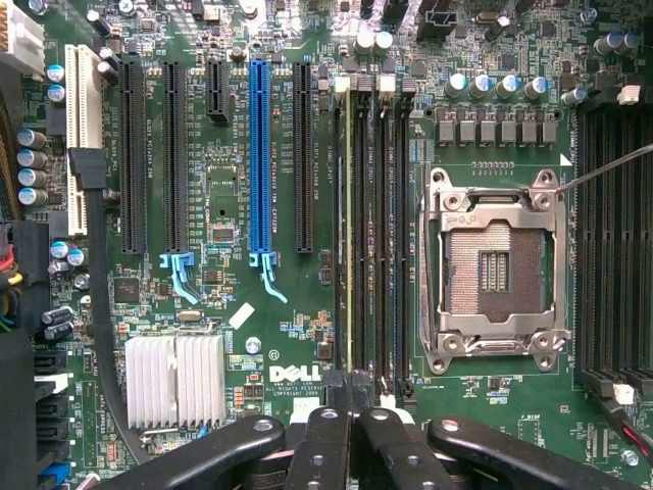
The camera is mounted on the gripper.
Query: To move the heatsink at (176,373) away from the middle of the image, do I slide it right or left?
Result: Left.
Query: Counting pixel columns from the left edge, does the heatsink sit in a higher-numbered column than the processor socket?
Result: No.
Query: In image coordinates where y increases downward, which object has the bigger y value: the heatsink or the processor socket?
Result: The heatsink.
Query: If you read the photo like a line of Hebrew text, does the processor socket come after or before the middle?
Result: Before.
